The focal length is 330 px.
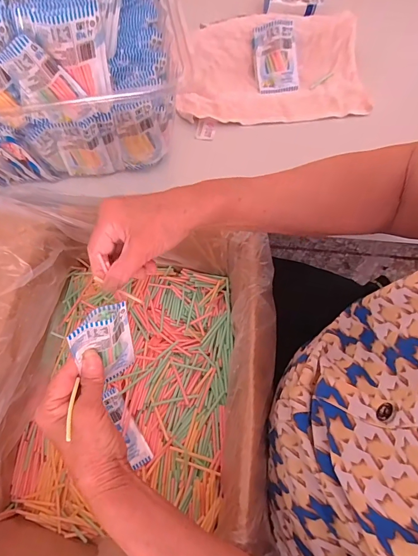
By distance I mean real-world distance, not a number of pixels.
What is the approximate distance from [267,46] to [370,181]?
406mm

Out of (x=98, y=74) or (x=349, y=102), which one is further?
(x=349, y=102)

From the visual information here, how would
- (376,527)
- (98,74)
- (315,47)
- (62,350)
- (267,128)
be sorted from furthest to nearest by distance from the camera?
(315,47) > (267,128) > (62,350) > (98,74) > (376,527)

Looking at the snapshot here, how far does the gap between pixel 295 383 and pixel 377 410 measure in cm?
6.6

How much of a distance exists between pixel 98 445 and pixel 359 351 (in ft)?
0.81

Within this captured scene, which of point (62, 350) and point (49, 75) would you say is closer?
point (49, 75)

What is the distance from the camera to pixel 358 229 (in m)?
0.36

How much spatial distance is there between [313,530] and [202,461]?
0.15m

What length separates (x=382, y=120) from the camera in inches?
24.62

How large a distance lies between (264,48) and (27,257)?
523 millimetres

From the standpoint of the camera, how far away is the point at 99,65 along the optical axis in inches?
14.44

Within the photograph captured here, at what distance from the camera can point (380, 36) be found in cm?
124.8

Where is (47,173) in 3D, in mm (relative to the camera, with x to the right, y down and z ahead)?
(-238, -149, 461)

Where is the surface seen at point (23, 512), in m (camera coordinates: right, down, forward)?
(-0.230, 0.292, 0.352)

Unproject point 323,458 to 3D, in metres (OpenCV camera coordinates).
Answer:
(0.088, 0.148, 0.276)

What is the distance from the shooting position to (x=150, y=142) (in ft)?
1.50

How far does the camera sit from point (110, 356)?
32.4 centimetres

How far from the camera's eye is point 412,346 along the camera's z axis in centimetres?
27.1

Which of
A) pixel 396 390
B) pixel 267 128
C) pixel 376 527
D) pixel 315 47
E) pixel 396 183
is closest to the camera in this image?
pixel 376 527

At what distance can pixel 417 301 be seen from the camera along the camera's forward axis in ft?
0.92

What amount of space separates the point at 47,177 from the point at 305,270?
1.369 ft

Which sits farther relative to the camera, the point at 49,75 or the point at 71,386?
the point at 49,75

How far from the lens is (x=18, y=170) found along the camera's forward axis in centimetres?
44.5
